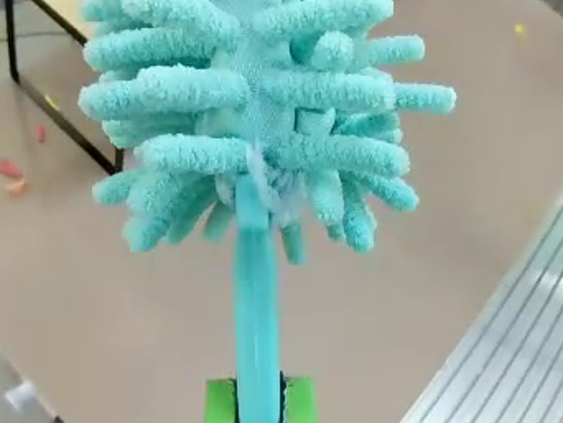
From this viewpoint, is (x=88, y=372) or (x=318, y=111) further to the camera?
(x=88, y=372)

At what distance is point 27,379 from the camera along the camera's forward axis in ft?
1.610

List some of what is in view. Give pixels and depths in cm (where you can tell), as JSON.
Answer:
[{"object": "microfibre duster", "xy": [254, 53], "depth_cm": 11.9}, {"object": "bench", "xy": [279, 298]}]

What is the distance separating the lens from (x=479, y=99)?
882 mm

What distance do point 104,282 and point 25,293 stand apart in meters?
0.079

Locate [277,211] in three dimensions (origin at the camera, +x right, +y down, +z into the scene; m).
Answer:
(-0.001, 0.000, 0.131)

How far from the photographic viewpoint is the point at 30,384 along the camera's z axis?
48.9 centimetres

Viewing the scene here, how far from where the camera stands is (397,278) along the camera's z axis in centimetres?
65.7

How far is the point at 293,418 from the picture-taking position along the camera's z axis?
0.126m

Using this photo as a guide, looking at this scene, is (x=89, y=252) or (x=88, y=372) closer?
(x=88, y=372)

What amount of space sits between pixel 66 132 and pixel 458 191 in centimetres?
49.1

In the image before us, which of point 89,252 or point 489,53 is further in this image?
point 489,53

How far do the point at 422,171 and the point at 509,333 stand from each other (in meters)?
0.291

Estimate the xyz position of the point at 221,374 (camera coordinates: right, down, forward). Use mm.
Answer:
(-57, 154, 549)

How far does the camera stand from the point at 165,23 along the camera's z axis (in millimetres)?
110

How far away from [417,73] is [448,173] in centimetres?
18.6

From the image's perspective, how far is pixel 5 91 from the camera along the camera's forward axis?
0.660 metres

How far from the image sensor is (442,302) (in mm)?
657
